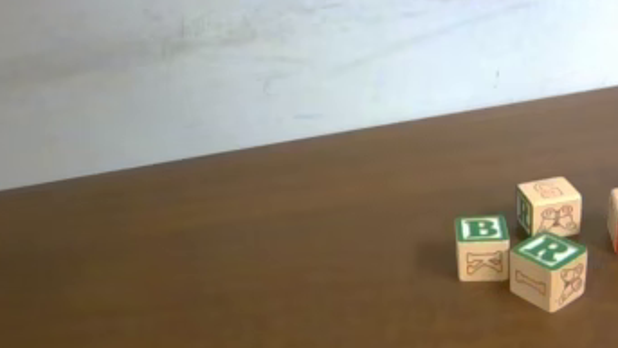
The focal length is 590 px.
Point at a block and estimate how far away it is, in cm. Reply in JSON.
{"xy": [550, 260], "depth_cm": 32.9}
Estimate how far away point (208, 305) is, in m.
0.42
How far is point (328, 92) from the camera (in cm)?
59.7
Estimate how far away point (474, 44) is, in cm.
55.7
